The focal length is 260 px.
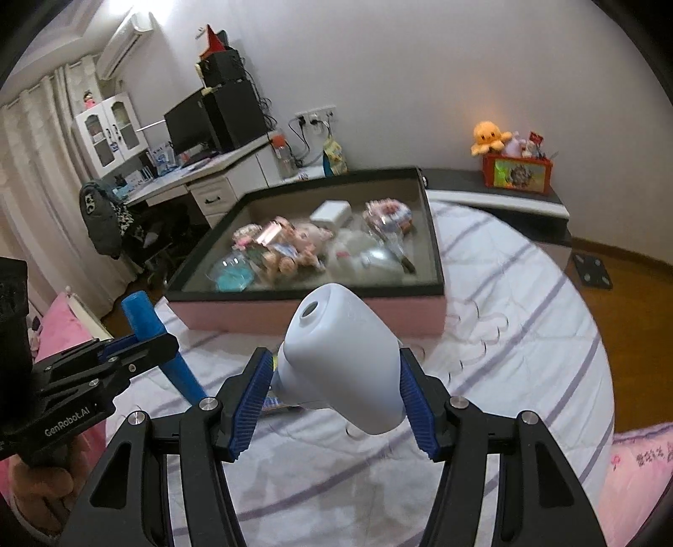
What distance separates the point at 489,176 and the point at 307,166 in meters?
1.02

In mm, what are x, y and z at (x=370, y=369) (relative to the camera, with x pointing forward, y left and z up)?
(91, -14, -30)

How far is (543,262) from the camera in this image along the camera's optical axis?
21.4 centimetres

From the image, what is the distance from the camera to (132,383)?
0.23 meters

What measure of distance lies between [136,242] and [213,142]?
2.903 ft

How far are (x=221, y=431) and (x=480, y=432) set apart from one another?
7.6 centimetres

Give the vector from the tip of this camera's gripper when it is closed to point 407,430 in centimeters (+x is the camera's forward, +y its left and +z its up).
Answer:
(2.3, -5.0, -6.0)

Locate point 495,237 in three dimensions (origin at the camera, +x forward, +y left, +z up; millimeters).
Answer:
(259, -195, 61)

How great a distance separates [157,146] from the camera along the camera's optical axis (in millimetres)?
1691

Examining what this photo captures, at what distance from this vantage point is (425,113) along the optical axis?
0.99 metres

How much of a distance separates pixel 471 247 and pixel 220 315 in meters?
0.28

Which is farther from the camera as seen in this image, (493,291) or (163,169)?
(163,169)

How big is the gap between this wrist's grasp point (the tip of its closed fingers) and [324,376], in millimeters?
44

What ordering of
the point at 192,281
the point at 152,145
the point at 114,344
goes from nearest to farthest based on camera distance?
1. the point at 114,344
2. the point at 192,281
3. the point at 152,145

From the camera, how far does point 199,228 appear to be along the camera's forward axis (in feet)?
7.07

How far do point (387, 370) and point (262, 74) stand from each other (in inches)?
64.26

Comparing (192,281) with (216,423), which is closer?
(216,423)

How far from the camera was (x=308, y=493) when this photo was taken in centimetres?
13.4

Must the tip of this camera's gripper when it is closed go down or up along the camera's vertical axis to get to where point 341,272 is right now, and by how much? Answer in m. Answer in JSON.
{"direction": "up", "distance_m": 0.051}

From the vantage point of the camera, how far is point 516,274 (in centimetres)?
21.4

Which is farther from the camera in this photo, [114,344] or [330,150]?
[330,150]

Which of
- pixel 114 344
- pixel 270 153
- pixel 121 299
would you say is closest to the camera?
pixel 114 344

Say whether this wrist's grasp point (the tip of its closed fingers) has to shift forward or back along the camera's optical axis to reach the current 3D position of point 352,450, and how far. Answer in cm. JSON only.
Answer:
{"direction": "forward", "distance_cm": 2.3}

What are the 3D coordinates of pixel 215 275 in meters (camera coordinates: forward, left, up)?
(0.326, 0.155, 0.017)

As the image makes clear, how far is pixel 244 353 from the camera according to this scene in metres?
0.24

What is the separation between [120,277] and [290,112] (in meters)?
2.16

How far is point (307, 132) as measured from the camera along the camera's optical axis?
1.27m
